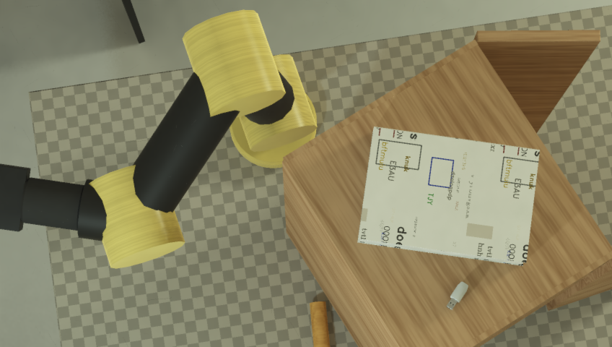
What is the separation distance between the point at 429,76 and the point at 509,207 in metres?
0.19

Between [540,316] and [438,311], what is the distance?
0.64 meters

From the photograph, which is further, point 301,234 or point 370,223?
point 301,234

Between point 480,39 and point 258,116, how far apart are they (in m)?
0.42

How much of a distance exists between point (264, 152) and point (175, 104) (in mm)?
423

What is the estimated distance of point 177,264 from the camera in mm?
2586

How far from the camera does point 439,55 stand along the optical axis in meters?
2.65

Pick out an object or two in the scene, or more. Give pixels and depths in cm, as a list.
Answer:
- book [449,196]: 196.9 cm

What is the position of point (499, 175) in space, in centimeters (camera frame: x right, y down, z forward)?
(23.0, 0.2, 197.4)

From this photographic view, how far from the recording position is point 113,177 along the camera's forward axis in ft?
7.20

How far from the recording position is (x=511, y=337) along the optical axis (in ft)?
8.43

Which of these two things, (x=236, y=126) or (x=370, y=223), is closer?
(x=370, y=223)

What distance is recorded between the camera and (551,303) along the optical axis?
252.9 centimetres

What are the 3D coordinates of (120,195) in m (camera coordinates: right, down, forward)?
(-0.243, 0.029, 2.190)

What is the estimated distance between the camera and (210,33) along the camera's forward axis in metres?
2.13

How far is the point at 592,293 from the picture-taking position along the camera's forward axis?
2519 mm

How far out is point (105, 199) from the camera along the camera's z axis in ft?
7.21

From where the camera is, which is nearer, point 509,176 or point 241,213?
point 509,176
